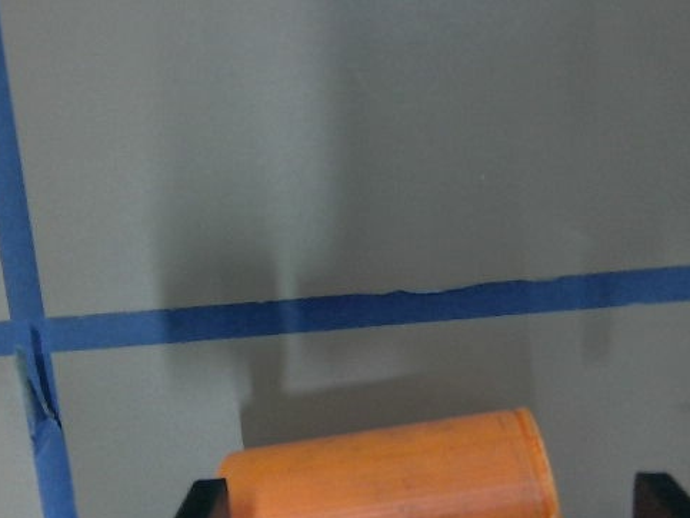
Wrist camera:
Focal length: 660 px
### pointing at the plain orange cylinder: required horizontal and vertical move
0.4 cm right and 0.2 cm down

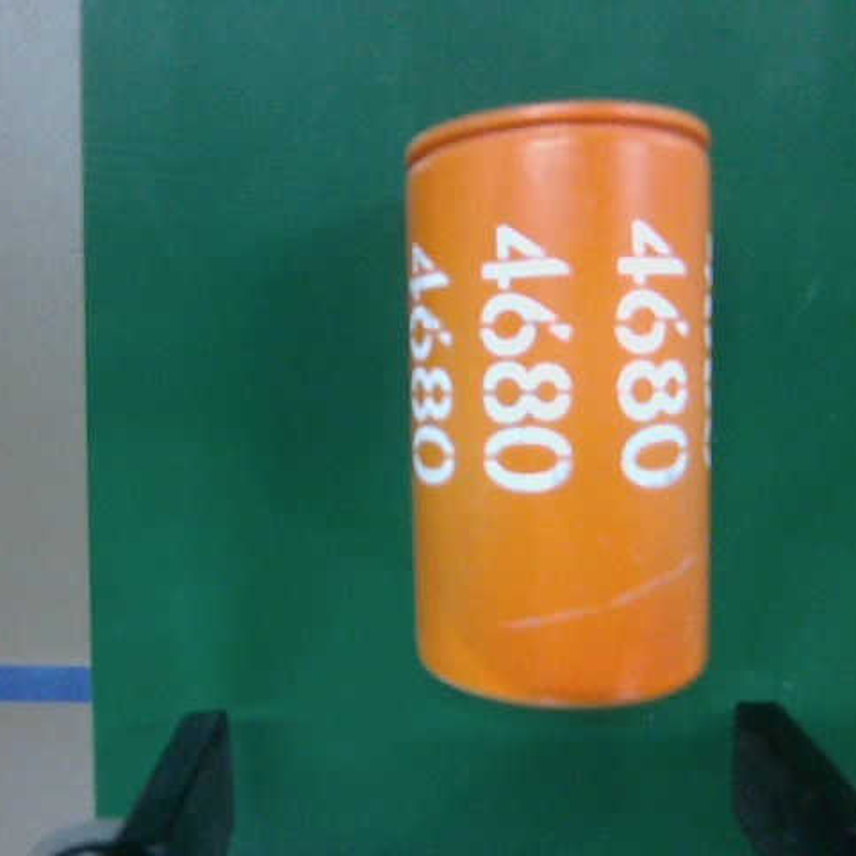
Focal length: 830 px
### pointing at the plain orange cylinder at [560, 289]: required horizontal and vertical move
0.7 cm right and 8.1 cm up

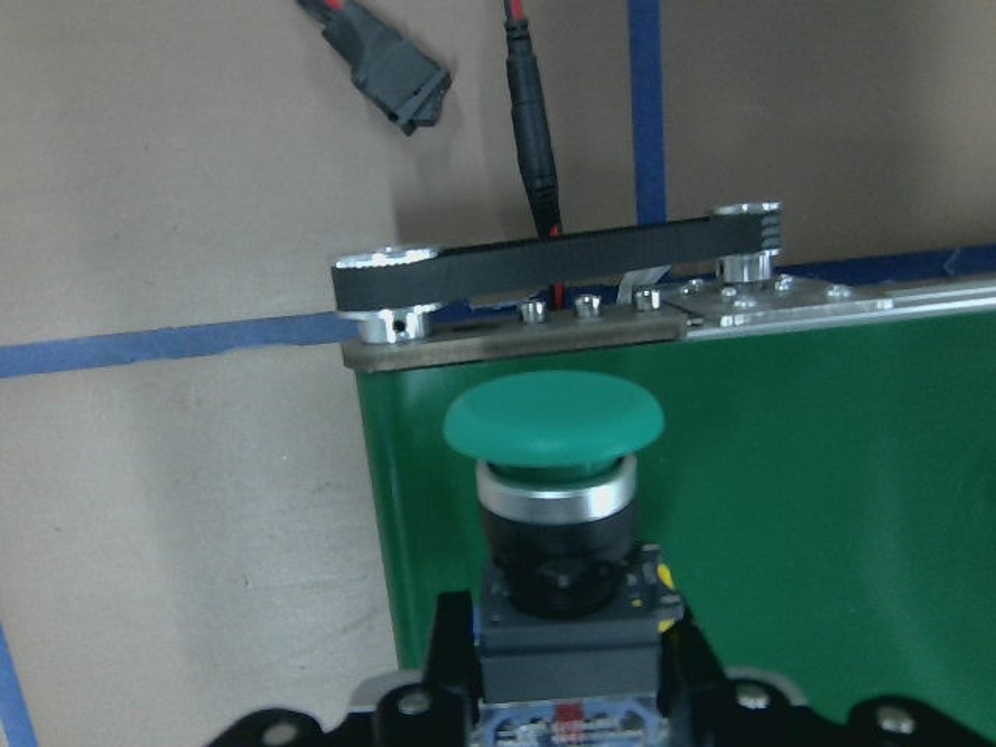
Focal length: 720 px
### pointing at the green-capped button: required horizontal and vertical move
0.2 cm left and 5.1 cm up

